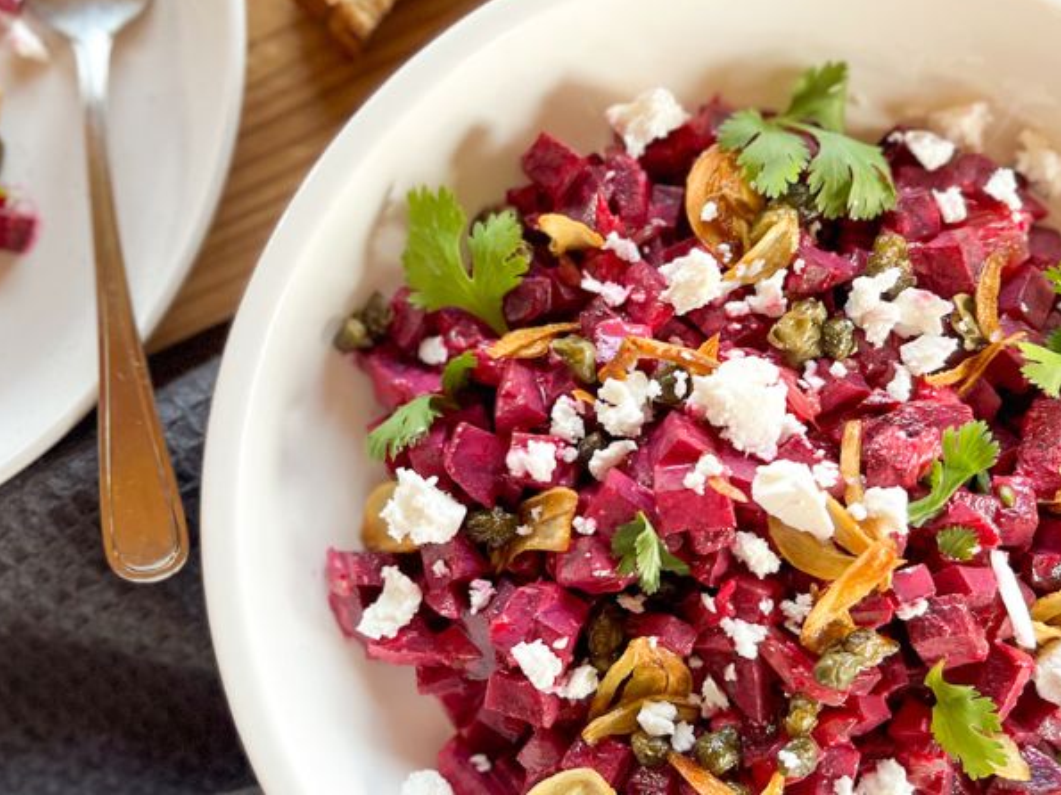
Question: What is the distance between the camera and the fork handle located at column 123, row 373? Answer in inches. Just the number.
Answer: 18.6

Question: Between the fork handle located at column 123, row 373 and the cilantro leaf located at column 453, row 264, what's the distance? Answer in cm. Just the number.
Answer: 8.4

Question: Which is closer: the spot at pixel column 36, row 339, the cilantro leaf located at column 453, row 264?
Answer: cilantro leaf located at column 453, row 264

